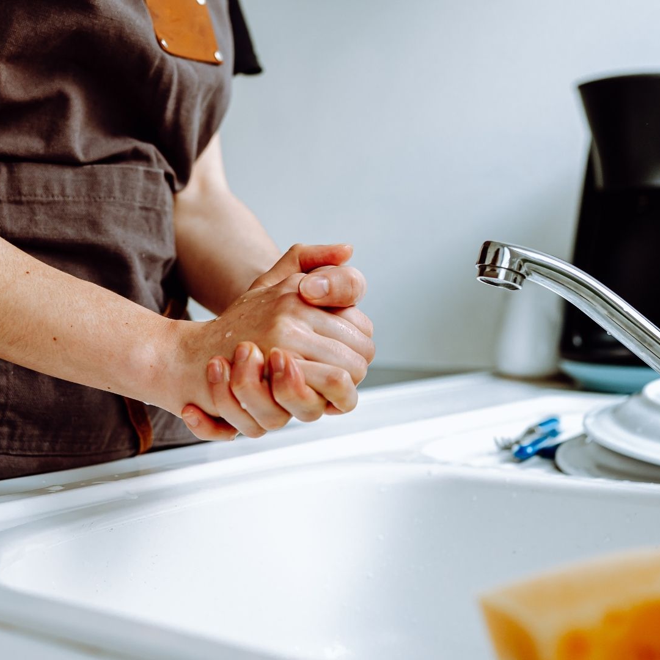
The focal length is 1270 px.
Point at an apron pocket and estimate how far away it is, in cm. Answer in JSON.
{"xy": [88, 249], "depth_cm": 81.0}
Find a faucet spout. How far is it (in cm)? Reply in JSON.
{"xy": [656, 354], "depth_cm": 65.3}
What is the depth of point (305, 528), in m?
0.746
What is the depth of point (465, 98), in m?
1.366
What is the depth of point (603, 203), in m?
1.142
